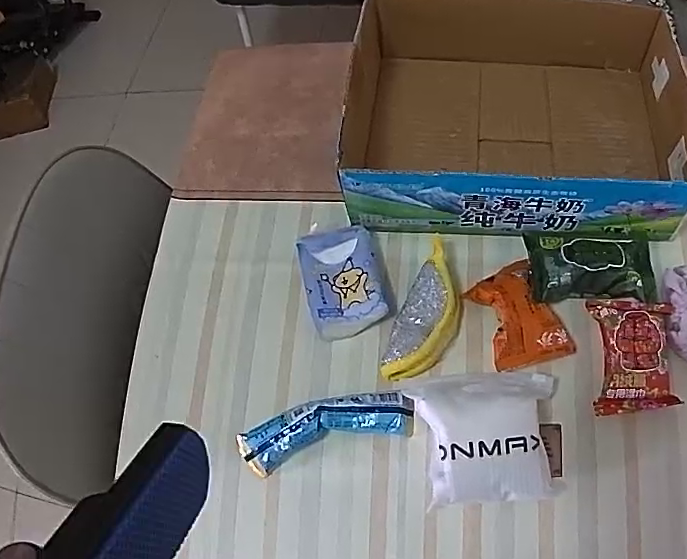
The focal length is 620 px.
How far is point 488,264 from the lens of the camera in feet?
1.961

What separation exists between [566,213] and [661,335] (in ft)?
0.481

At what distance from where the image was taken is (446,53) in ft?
2.301

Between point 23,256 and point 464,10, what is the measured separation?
0.537 m

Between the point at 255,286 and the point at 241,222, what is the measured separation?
3.16 inches

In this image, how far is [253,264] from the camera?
2.093 ft

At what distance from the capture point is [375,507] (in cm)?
51.9

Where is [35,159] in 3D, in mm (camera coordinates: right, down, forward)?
(-1000, -360, 1762)

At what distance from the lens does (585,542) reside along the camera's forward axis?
475 millimetres

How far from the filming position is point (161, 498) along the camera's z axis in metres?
0.105

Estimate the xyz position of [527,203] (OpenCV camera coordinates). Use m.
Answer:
(0.166, -0.069, 0.535)

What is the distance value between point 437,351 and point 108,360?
0.345m

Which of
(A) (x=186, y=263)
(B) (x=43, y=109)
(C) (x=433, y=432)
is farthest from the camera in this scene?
(B) (x=43, y=109)

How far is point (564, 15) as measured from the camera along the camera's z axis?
61.9cm

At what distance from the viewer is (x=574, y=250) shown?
0.553 metres

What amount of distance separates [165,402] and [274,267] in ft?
0.584

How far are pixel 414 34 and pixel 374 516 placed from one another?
53.0cm

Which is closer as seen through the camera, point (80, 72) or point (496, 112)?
point (496, 112)

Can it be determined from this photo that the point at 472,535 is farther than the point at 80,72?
No

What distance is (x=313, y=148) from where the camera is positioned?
2.270ft

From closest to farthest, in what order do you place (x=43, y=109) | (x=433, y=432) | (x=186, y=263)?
(x=433, y=432), (x=186, y=263), (x=43, y=109)

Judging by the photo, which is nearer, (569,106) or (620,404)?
(620,404)

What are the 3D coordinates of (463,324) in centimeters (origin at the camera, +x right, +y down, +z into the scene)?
(11.4, 4.3, 57.7)
